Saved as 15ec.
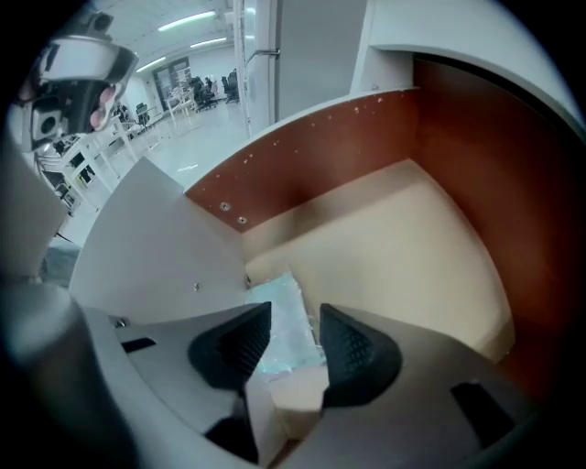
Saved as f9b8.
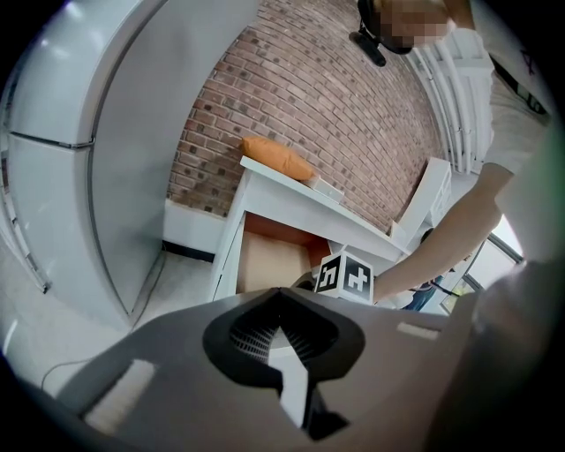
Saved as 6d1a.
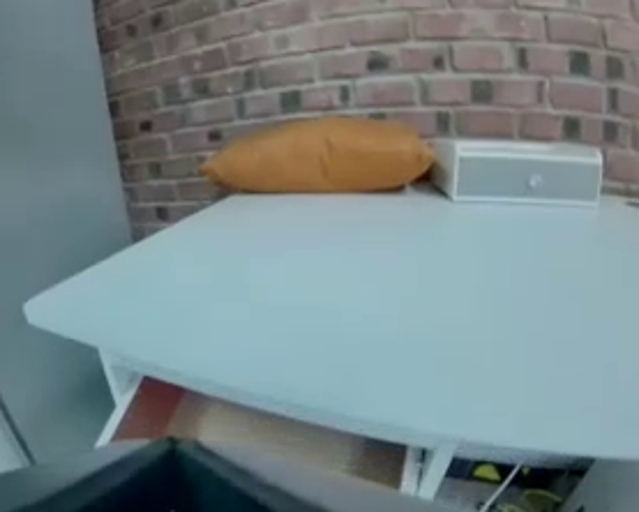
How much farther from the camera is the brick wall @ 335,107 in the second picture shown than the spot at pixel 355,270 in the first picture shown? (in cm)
52.3
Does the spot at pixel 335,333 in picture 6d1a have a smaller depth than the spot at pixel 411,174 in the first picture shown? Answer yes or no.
No.
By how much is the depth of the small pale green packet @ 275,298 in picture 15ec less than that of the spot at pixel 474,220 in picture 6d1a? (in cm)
34.0
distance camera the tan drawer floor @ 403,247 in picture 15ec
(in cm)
11.4
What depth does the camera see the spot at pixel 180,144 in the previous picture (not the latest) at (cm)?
54.4
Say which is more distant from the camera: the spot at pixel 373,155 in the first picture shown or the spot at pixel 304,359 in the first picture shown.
spot at pixel 373,155 in the first picture shown
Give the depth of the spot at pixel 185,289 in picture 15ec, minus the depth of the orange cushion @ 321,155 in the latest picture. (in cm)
-48.4
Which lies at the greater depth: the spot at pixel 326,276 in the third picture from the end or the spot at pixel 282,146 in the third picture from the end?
spot at pixel 326,276 in the third picture from the end
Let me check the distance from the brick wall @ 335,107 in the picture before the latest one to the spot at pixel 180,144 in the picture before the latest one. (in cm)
93.9
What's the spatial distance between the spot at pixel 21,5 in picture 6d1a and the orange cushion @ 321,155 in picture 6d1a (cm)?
63.5
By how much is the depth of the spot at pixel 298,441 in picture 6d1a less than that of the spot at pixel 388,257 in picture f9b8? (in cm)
12.7
